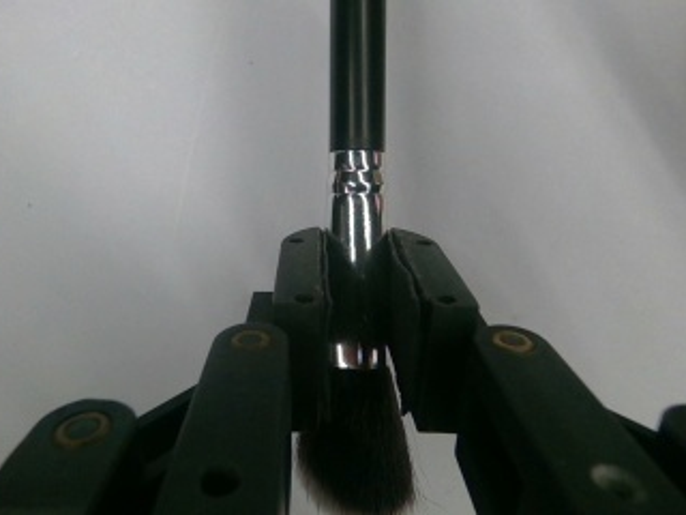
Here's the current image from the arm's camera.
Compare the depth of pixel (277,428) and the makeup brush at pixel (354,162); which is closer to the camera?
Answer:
pixel (277,428)
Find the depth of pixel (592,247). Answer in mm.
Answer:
That's 159 mm.
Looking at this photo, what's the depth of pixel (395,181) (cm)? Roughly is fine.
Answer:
That's 15 cm.
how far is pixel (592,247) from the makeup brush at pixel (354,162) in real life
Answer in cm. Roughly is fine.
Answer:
approx 11 cm
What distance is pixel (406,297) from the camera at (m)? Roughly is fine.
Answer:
Looks like 0.08 m.
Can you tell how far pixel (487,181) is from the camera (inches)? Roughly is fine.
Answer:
Roughly 6 in.
